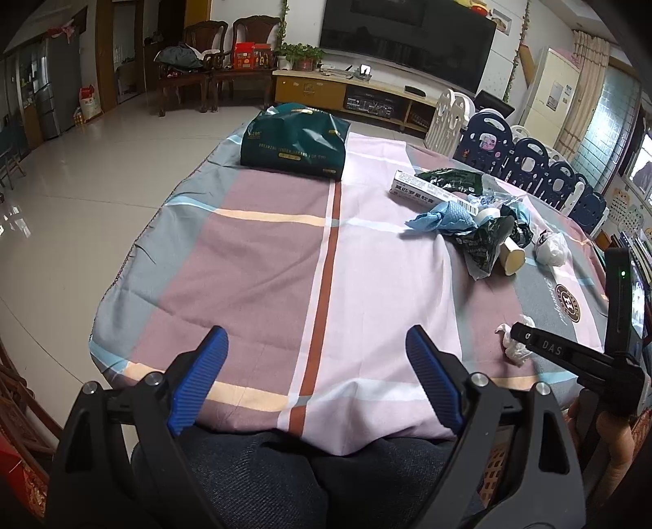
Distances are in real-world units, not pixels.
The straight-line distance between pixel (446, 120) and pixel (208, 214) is 187.2cm.
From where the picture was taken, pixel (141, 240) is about 22.1cm away.
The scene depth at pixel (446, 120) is 144.0cm.
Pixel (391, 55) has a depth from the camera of 172.9cm.
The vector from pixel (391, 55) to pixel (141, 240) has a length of 265.0cm.
